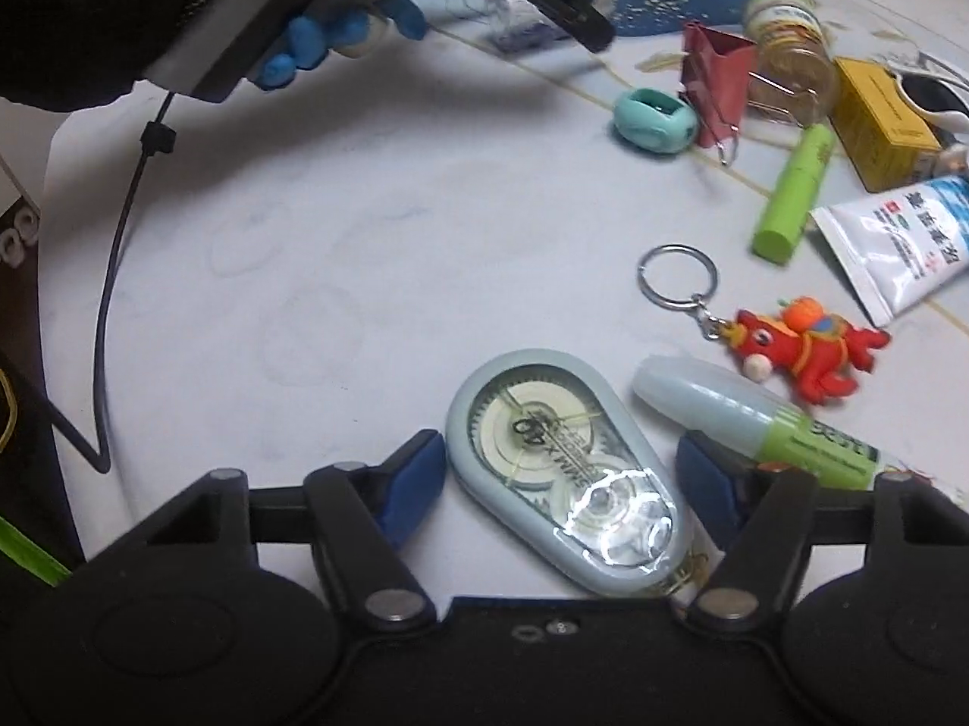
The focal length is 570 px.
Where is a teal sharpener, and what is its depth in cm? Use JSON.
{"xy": [656, 121], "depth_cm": 23.8}
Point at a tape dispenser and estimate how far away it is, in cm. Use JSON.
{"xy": [569, 468], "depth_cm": 15.6}
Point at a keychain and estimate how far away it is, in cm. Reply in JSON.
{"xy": [796, 347], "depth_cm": 17.9}
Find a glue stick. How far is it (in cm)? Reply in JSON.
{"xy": [766, 423], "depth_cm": 15.6}
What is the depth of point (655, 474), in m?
0.15
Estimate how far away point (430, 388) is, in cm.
18.7
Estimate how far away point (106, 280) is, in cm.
21.7
